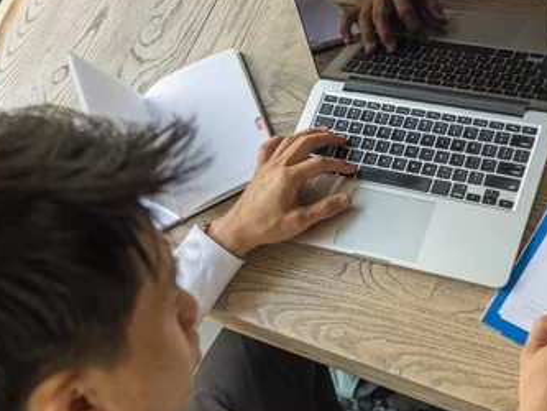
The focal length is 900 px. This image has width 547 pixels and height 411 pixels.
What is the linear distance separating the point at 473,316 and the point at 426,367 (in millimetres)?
66

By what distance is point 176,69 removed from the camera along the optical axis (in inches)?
43.4

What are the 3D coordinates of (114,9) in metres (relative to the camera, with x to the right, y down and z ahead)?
(-0.21, -0.26, 1.19)

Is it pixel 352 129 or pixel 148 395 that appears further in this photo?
pixel 352 129

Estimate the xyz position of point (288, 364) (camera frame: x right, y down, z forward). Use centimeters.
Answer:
(2, 19, 109)

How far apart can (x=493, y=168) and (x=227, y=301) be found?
301mm

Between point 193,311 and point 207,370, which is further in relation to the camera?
point 207,370

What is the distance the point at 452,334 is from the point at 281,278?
190mm

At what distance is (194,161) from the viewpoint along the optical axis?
690mm

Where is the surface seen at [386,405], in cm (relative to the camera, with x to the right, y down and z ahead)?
(17, 29, 130)

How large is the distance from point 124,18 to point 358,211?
454 mm

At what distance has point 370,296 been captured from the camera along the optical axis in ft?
2.86

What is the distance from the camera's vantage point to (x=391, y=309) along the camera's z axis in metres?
0.86

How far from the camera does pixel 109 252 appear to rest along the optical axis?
561 millimetres

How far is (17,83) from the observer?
1.19 metres

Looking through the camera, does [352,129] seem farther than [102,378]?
Yes

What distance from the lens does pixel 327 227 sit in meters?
0.92

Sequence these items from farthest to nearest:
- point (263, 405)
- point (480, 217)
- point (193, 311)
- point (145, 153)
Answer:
point (263, 405) > point (480, 217) > point (193, 311) > point (145, 153)

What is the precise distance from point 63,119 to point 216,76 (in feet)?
1.53

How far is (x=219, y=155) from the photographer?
3.30 ft

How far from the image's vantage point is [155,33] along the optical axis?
1146mm

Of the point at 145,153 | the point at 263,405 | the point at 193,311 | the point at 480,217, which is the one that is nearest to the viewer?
the point at 145,153

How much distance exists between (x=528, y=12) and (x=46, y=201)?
476mm
